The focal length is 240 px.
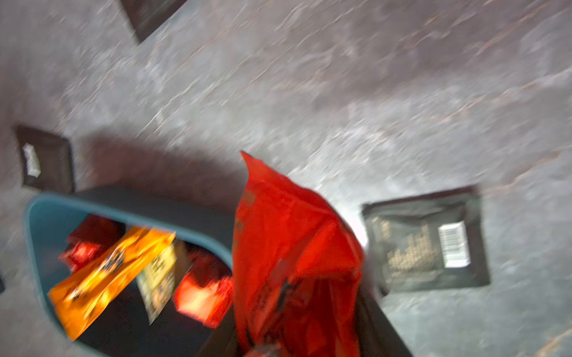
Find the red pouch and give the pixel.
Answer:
(288,251)

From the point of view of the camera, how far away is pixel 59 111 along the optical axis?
294mm

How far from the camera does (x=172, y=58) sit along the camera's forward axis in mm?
229

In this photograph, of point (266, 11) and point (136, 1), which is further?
point (136, 1)

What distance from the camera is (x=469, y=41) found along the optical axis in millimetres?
153

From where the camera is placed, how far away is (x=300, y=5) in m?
0.18

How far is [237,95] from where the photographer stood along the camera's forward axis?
0.715 feet

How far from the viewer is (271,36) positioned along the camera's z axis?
19.4 cm

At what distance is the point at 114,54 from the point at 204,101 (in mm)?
109

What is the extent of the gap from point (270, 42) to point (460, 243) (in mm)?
219

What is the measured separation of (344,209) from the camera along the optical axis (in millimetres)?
215

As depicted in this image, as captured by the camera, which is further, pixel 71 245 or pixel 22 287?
pixel 22 287

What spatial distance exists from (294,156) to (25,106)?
13.62 inches

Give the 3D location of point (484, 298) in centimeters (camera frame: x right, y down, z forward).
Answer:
(16.6, 9.3, 19.6)

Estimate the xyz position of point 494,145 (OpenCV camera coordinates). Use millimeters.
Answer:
(152, -23, 164)

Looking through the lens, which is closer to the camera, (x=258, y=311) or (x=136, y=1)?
(x=258, y=311)

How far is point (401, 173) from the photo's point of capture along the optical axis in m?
0.19

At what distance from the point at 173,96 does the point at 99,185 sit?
0.510 feet
